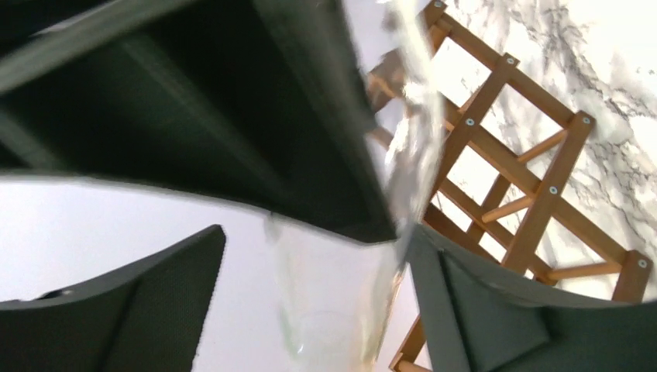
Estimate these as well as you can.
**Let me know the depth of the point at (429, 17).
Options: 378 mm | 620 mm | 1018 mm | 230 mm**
378 mm

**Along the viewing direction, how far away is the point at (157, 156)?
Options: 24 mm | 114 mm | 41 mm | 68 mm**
68 mm

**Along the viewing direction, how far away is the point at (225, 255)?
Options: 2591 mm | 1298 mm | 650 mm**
650 mm

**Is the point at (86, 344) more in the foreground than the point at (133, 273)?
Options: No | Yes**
Yes

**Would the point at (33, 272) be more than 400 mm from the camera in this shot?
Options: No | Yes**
Yes

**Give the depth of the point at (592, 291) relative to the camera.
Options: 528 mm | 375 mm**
375 mm

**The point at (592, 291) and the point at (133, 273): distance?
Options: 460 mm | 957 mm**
460 mm

